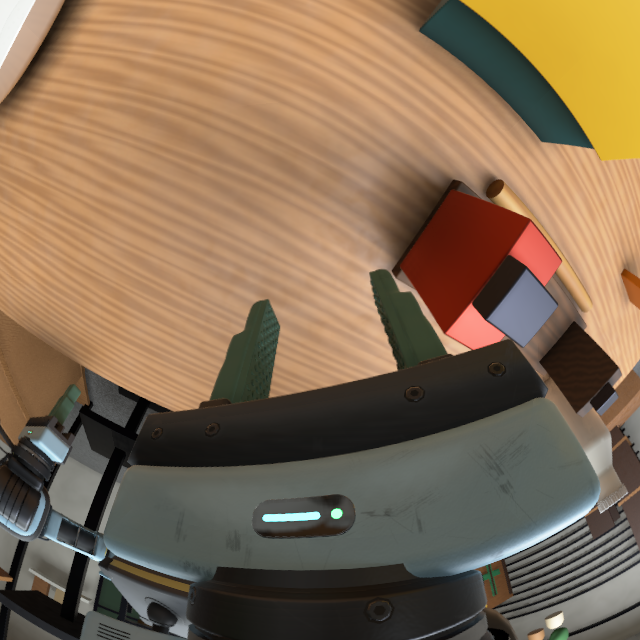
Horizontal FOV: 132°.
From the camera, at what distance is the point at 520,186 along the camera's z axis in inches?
9.02

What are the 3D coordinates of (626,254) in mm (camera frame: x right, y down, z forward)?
(529, -113, 259)

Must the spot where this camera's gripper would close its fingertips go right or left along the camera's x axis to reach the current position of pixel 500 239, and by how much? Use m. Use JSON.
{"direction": "right", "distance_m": 0.112}

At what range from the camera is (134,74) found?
0.16 meters

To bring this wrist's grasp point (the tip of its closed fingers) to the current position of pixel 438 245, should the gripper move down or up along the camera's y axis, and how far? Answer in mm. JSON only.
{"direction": "up", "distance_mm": 51}

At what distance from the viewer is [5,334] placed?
22.83 inches

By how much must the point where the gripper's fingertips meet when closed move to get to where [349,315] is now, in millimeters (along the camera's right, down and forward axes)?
(32, 6, 166)

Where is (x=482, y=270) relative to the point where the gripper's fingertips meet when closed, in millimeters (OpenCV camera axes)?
(101, -20, 1)

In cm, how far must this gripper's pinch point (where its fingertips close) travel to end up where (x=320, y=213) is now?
13.7

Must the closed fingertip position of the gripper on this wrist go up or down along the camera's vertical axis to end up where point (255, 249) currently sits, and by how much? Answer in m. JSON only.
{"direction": "up", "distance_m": 0.061}

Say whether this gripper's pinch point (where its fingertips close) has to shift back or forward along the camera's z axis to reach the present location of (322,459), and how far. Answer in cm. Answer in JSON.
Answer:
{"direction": "back", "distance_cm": 10.1}

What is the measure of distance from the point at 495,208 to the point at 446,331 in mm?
95

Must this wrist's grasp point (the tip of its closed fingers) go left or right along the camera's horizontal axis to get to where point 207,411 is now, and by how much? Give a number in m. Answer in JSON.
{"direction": "left", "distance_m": 0.033}

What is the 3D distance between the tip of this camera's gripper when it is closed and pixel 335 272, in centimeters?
14.3

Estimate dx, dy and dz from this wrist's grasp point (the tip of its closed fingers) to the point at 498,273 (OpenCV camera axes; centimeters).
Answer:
(10.4, -1.7, -1.3)

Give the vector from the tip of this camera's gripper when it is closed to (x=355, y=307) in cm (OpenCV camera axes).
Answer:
(3.9, -0.3, 16.1)

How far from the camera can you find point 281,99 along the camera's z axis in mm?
193

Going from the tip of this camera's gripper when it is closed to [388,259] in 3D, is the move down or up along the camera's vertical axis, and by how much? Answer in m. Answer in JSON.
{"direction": "up", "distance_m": 0.053}

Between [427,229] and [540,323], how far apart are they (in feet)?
0.45

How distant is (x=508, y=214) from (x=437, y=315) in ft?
0.28
